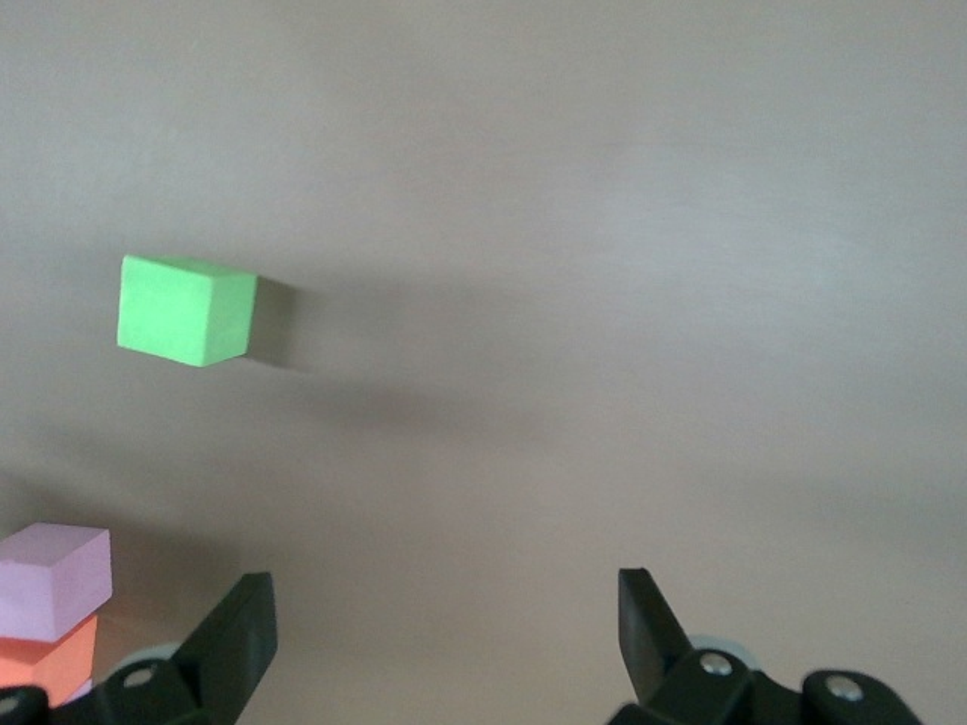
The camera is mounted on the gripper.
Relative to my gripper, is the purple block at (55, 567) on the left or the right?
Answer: left
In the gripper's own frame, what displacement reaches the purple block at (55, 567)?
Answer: It's 29.5 cm left, 11.3 cm down and 24.1 cm forward.
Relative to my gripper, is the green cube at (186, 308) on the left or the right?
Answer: left
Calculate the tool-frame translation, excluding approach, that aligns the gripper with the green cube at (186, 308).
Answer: The sideways and vertical offset from the gripper's axis to the green cube at (186, 308) is 17.4 cm left and 7.1 cm up.
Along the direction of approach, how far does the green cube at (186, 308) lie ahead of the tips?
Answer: That'd be 20.9 cm.
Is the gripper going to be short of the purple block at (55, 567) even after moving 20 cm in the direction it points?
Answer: yep
